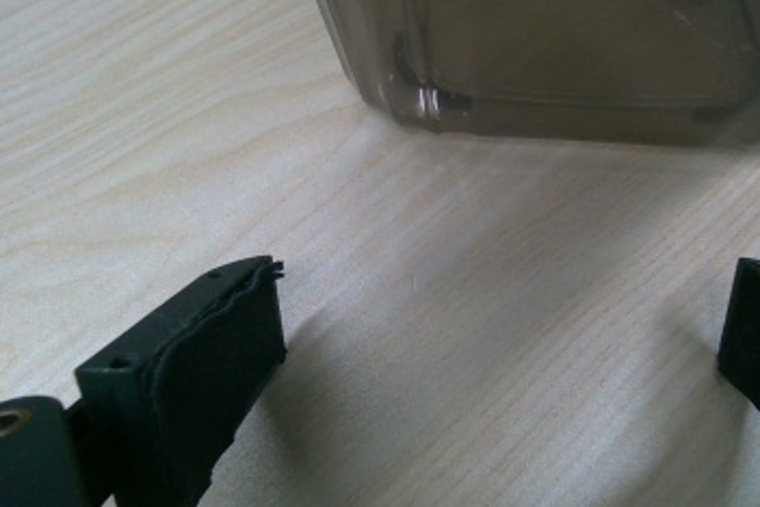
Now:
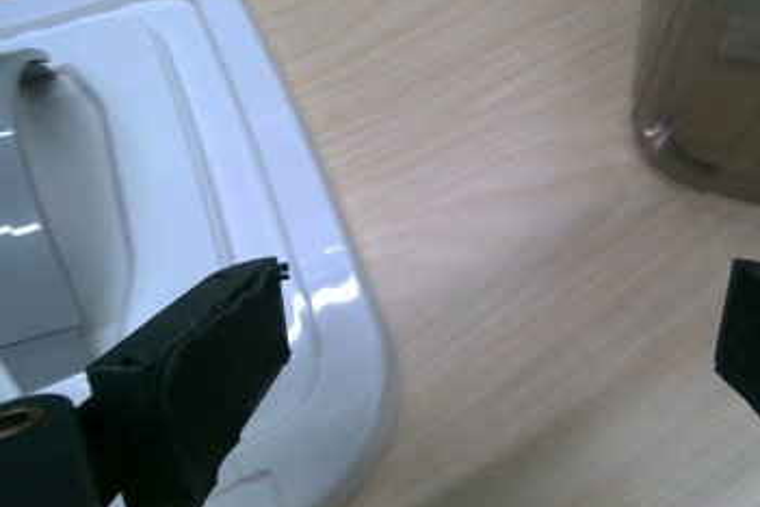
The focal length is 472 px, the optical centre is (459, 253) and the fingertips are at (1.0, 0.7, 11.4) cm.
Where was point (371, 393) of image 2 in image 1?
out of view
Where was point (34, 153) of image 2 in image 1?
out of view
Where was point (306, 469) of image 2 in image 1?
out of view
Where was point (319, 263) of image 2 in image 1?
out of view
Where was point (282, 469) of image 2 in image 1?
out of view
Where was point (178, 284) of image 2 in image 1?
out of view
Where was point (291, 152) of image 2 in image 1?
out of view
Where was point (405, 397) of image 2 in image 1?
out of view
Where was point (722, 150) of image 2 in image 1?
[472, 75]
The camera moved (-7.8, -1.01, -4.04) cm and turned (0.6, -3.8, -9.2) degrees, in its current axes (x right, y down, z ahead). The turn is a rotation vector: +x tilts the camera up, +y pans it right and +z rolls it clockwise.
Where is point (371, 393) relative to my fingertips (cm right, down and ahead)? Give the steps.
Match in image 1: out of view, so can't triangulate
Depth ~ 12.8 cm
Right of the camera = (x - centre x) * depth / focal length = (371 - 459) * 12.8 / 472 = -2.4 cm
Down from the camera = (y - centre y) * depth / focal length = (393 - 253) * 12.8 / 472 = 3.8 cm
From the fingertips = (right, down, depth) - fingertips = (-2.4, 3.8, 12.8) - (1.0, 0.7, 11.4) = (-3.4, 3.1, 1.4) cm
Between the fingers? no
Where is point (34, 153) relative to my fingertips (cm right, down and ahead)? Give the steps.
Match in image 1: out of view, so can't triangulate
Depth ~ 16.2 cm
Right of the camera ~ -14.8 cm
Down from the camera ~ -3.5 cm
From the fingertips = (right, down, depth) - fingertips = (-14.8, -3.5, 16.2) - (1.0, 0.7, 11.4) = (-15.8, -4.2, 4.8) cm
Between the fingers? no
